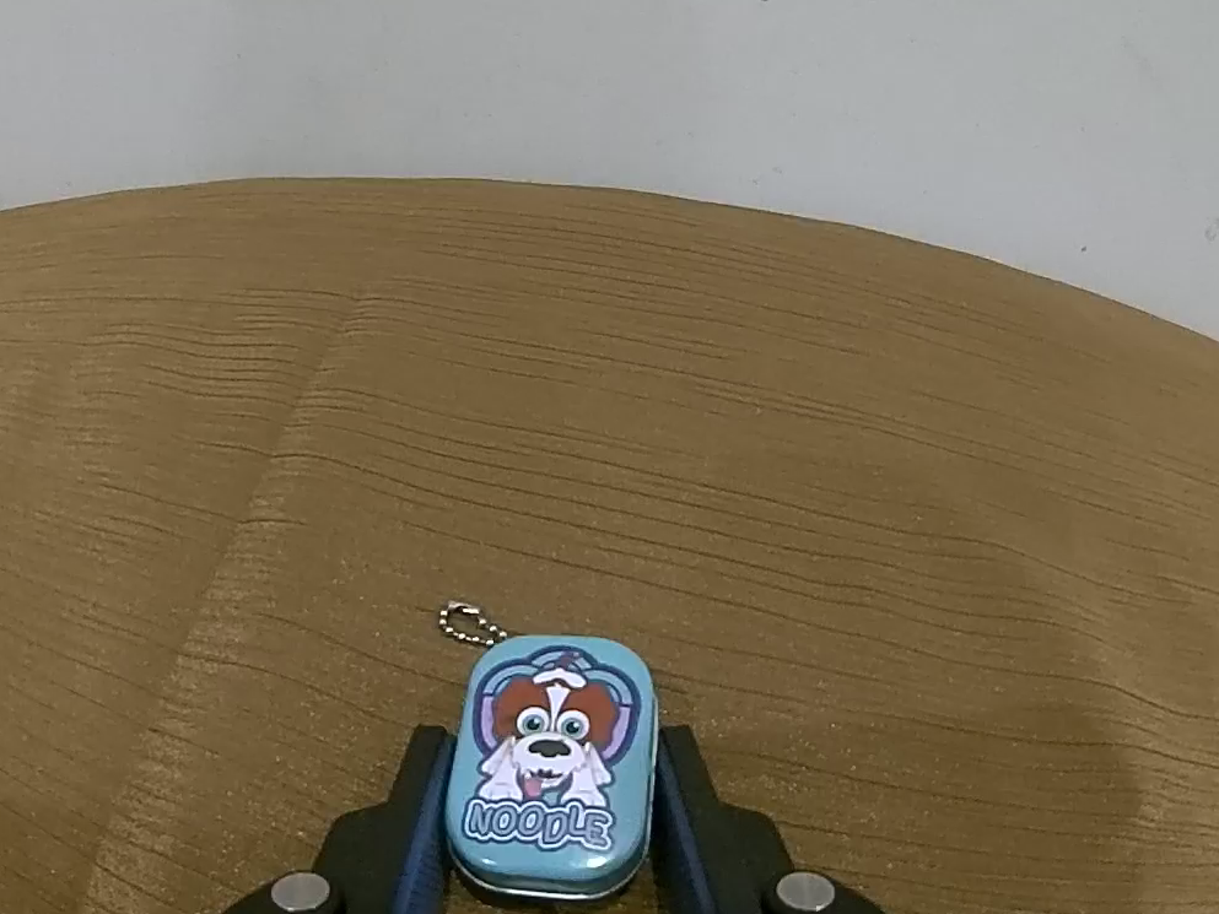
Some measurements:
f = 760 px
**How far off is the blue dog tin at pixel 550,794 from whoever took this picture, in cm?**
Its depth is about 10.1 cm.

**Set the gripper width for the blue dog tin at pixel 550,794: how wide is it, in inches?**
Just about 1.1 in.

